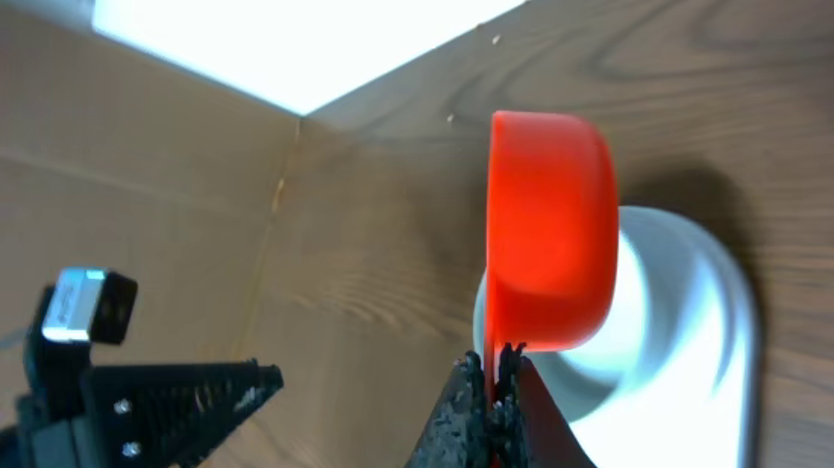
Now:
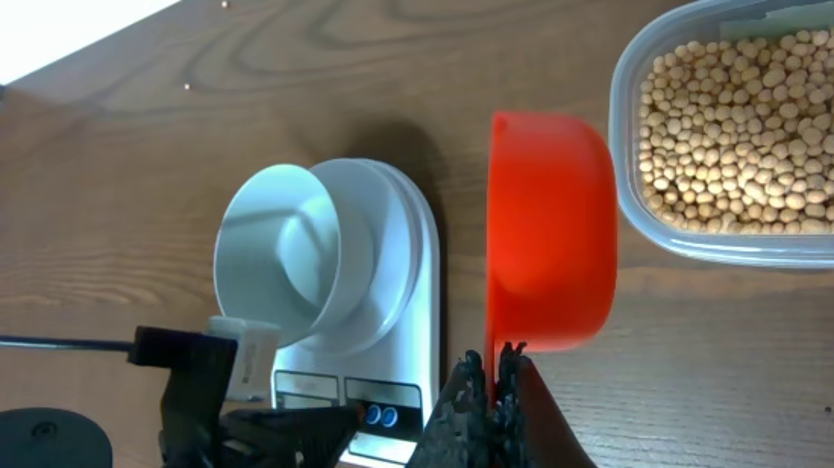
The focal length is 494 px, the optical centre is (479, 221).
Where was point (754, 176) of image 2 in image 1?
out of view
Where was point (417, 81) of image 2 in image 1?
[728, 119]
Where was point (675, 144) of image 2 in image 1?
out of view
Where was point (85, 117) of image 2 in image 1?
[358, 144]
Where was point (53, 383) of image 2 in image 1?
[303, 378]
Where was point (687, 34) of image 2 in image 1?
out of view
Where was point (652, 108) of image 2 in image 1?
out of view
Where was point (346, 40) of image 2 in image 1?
[632, 72]
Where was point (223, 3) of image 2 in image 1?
[494, 40]
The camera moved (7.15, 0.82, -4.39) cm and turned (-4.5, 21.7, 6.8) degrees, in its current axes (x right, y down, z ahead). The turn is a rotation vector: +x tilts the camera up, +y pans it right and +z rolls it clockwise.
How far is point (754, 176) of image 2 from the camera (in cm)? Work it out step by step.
Same point in image 1: out of view, so can't triangulate
Estimated depth ~ 21.7 cm
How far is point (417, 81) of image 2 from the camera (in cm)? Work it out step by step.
Same point in image 1: (728, 119)
Lens distortion: small
Corrected for the turn = (728, 119) rotated by (4.5, -21.7, -6.8) degrees = (511, 74)
Disparity in x = 511 - 417 = 94 px
Pixels from centre = 511 - 479 = 32 px
Depth = (focal length * move right - pixels from centre * move ahead) / disparity = (494 * 7.15 - 32 * (-4.39)) / 94 = (3532.1 - (-140.48)) / 94 = 3672.58 / 94 = 39.1 cm
